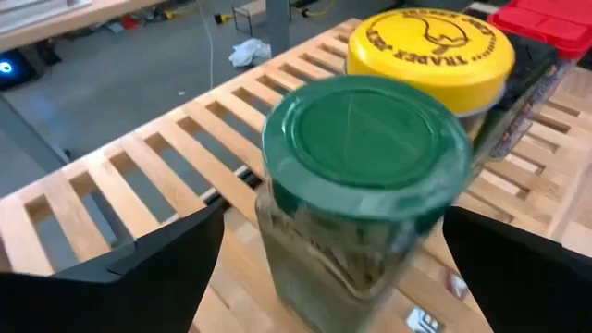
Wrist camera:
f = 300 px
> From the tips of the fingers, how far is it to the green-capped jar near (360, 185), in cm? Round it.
~6 centimetres
